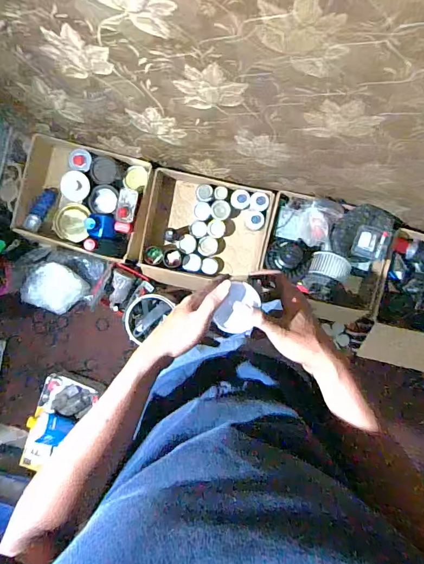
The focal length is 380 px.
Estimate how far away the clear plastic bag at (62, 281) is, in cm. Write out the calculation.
Edges: (15, 274), (110, 273)
Real span ~ 34.4 cm
Apparent span = sqrt((110 - 15)**2 + (274 - 273)**2) = 95 px
Distance = focal length * real span / apparent span = 380 * 34.4 / 95 = 137.6 cm
